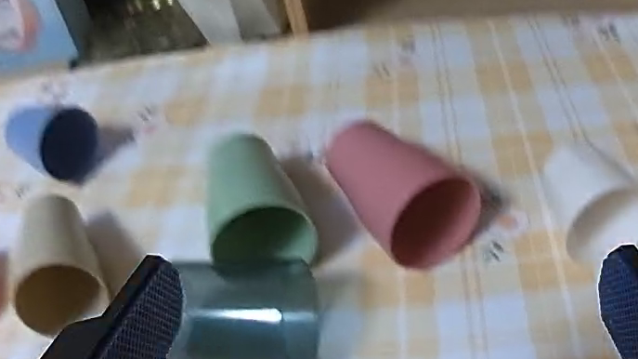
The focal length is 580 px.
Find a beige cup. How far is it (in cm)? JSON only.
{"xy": [46, 289], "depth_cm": 35.2}
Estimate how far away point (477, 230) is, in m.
0.390
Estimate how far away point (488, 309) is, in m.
0.340
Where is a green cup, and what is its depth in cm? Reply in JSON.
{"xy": [267, 201], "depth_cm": 34.1}
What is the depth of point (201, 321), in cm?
29.2
